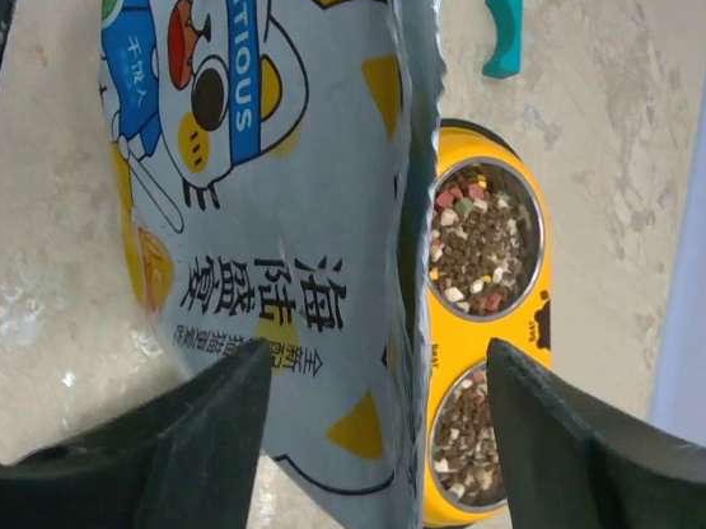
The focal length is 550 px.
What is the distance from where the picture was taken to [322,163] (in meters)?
0.17

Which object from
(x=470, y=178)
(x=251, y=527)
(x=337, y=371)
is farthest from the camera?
(x=470, y=178)

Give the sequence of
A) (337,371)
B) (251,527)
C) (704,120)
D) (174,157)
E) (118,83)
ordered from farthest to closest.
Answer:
(704,120) > (251,527) > (118,83) > (174,157) > (337,371)

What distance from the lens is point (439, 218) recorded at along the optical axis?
1.506 ft

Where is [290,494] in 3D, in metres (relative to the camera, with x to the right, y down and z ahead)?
(-0.050, 0.184, 0.439)

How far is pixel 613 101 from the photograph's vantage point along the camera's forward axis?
598mm

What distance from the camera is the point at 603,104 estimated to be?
591mm

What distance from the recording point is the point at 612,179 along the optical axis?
1.975 feet

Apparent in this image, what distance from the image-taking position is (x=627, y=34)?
0.60 meters

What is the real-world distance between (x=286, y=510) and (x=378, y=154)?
36.8 cm

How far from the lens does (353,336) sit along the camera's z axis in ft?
0.54

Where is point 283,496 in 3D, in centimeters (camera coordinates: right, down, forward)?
(-5.5, 18.5, 43.6)

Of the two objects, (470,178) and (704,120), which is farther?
(704,120)

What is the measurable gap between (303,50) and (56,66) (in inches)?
10.04

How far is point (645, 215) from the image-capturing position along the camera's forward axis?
633 millimetres

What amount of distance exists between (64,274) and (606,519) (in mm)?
365

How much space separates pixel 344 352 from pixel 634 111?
588 millimetres

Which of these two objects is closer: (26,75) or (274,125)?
(274,125)

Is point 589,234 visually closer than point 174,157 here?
No

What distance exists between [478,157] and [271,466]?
30.0 cm

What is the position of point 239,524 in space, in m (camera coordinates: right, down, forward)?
(-0.025, 0.058, 0.123)

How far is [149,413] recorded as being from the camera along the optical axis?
3.72 inches

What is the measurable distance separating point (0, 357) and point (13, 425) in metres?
0.04
